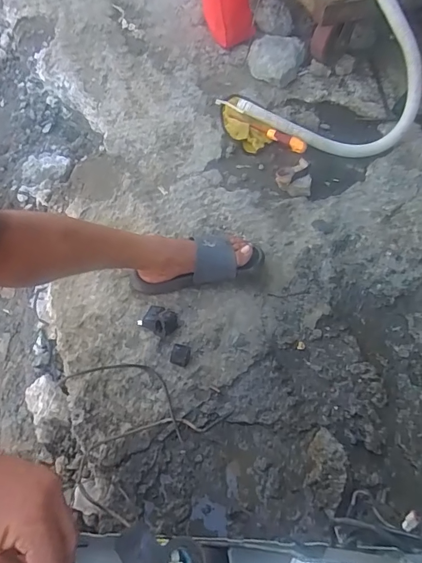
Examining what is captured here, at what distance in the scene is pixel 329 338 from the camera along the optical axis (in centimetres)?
78.3

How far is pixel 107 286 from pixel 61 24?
1.099 metres

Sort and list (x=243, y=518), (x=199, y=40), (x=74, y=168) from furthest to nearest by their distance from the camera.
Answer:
(x=199, y=40)
(x=74, y=168)
(x=243, y=518)

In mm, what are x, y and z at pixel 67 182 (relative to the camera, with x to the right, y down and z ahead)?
(-378, -262, 1051)

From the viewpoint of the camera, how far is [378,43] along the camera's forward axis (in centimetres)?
119.6

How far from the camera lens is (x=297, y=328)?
0.791 m

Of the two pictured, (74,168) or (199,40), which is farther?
(199,40)

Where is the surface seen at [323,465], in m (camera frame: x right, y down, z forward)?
(0.178, 0.288, 0.654)

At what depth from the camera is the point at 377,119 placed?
1.070 meters

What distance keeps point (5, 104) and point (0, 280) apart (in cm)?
112.3

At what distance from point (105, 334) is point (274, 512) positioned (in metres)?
0.415

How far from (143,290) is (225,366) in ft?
0.747

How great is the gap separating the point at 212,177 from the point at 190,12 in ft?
2.624

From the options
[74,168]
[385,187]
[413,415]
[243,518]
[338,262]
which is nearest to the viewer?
[243,518]

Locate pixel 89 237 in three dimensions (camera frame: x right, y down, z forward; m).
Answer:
(-0.187, -0.068, 0.616)

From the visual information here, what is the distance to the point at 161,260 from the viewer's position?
74.7 centimetres

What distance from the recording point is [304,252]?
86.7 cm

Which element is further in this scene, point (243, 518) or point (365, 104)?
point (365, 104)

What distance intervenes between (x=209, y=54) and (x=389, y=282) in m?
0.892

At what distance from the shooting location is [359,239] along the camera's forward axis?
34.93 inches

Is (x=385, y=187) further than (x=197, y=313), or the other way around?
(x=385, y=187)

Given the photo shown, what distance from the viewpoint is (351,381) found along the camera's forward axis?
73.6cm

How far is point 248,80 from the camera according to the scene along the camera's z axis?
117.6 cm
